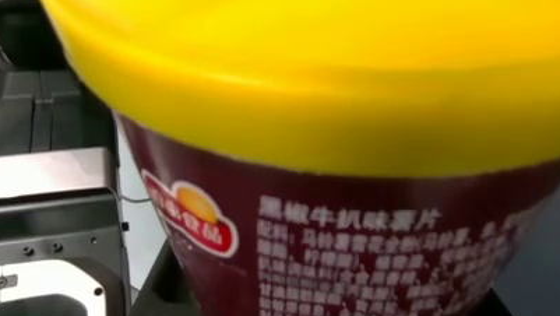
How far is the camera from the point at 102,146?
16.82 inches

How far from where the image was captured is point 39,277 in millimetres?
359

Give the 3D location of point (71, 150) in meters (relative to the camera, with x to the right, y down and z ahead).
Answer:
(-0.195, -0.007, 0.420)

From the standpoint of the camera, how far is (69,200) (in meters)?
0.395

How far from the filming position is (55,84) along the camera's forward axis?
47.5 cm

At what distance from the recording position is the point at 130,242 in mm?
405

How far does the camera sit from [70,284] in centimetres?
35.8

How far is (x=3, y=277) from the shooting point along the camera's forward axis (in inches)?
14.08

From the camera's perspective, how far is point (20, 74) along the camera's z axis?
48.3cm

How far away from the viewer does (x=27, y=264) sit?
367mm
